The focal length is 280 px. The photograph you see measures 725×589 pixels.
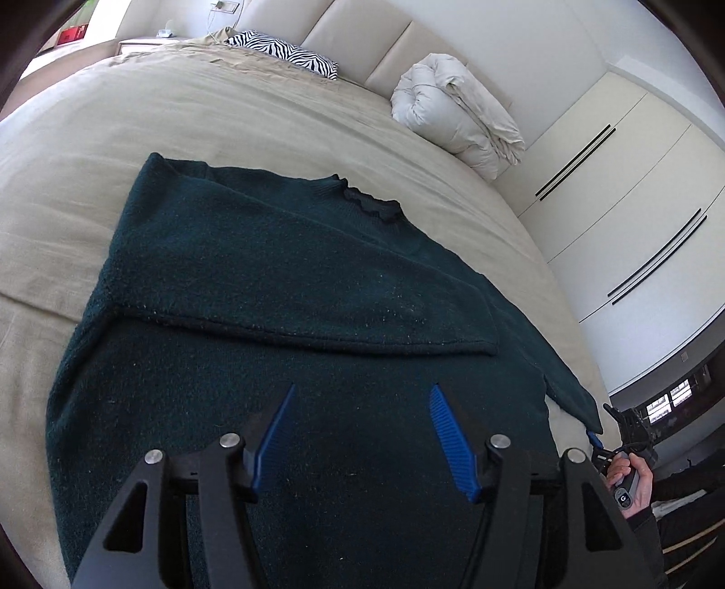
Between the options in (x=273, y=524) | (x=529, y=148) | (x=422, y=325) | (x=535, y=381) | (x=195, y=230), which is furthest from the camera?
(x=529, y=148)

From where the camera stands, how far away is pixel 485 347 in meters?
0.270

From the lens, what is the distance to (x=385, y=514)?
0.415ft

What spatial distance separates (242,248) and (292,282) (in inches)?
1.72

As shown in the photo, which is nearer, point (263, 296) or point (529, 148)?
point (263, 296)

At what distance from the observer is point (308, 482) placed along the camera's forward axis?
118 millimetres

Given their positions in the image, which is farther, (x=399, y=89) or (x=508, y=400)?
(x=399, y=89)

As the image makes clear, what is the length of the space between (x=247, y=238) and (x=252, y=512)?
172 millimetres

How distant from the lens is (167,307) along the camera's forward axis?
121mm

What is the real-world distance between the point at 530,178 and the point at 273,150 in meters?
2.351

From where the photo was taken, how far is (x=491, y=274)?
0.451 metres

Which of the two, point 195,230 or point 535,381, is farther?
point 535,381

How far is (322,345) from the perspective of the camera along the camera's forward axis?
0.167m

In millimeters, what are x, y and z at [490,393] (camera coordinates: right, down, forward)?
(123, 76, 239)

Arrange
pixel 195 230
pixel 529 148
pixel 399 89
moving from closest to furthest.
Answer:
pixel 195 230
pixel 399 89
pixel 529 148

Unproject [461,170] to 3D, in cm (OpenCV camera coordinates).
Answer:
(39.6, -57.2, 96.5)

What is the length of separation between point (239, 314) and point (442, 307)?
0.615 ft

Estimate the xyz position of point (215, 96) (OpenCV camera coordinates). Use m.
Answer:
(-0.245, -0.362, 0.311)

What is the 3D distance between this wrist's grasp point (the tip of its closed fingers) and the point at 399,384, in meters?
0.063

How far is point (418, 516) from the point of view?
0.135 meters

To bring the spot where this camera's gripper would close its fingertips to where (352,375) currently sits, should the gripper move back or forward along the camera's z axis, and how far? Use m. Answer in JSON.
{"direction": "forward", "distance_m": 0.039}

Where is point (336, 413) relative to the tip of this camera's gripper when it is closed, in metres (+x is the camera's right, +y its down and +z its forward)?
(-0.014, 0.021, 0.018)

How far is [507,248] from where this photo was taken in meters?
0.637

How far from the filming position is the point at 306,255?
0.206m

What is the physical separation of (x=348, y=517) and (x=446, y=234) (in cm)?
42.1

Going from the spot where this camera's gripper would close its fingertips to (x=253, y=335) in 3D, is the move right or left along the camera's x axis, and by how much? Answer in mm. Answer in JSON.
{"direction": "left", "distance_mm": 59}

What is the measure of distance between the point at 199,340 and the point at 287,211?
5.66 inches
